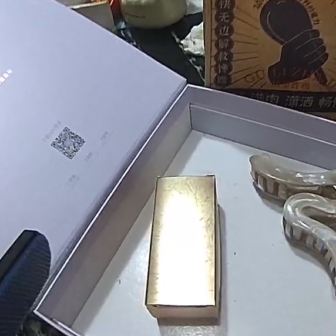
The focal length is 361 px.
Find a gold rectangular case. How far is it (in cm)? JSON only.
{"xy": [184, 246], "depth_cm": 22.7}
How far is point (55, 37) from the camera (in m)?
0.285
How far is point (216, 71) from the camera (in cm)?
29.8
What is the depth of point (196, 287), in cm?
20.7
